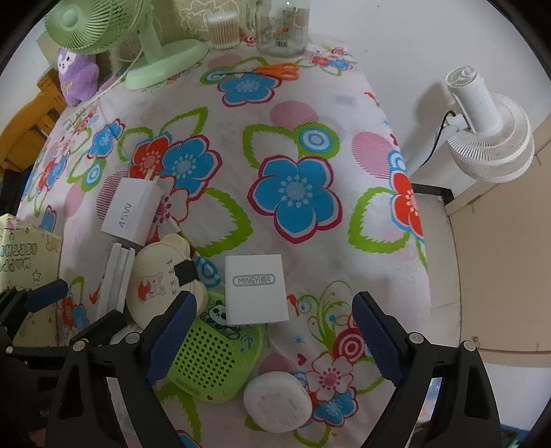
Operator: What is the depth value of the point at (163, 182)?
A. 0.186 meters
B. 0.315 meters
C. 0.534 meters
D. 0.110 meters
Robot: A
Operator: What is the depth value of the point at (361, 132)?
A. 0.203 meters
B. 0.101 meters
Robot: A
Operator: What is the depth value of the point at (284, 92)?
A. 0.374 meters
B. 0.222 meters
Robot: B
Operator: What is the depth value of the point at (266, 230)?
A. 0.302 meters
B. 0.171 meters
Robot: B
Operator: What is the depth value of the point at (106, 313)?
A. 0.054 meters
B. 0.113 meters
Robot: B
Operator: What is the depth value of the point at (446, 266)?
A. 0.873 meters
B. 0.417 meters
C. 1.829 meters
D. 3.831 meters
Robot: A
